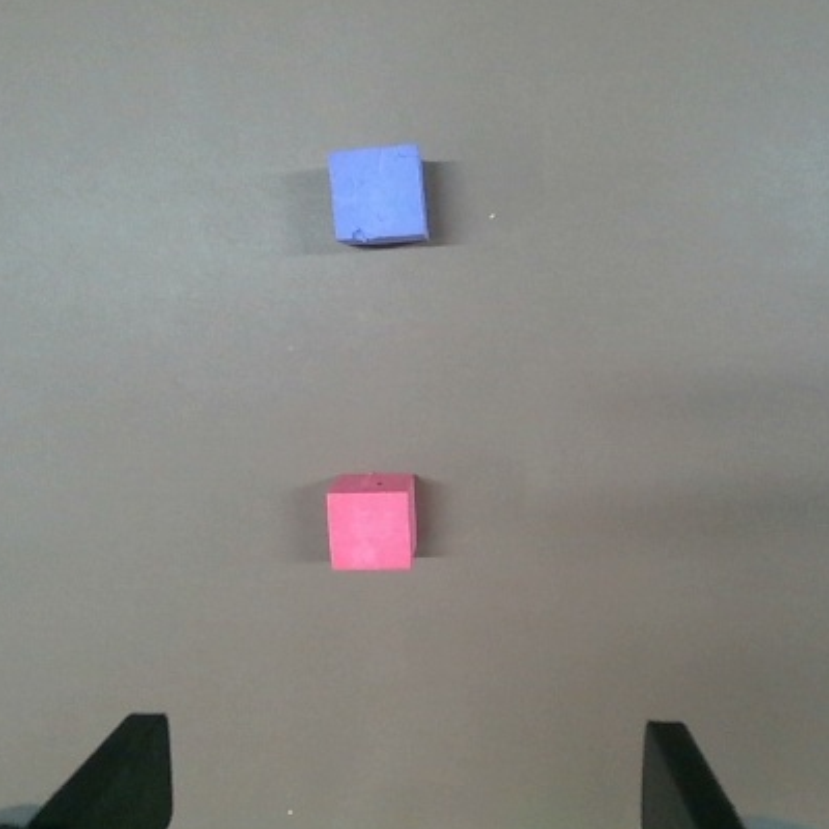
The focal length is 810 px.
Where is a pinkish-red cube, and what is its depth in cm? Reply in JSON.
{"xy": [369, 523], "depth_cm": 58.9}
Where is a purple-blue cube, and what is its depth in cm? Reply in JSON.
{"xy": [378, 191], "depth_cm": 53.9}
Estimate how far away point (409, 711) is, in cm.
68.4
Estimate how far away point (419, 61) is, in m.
0.58
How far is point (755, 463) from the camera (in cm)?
63.6
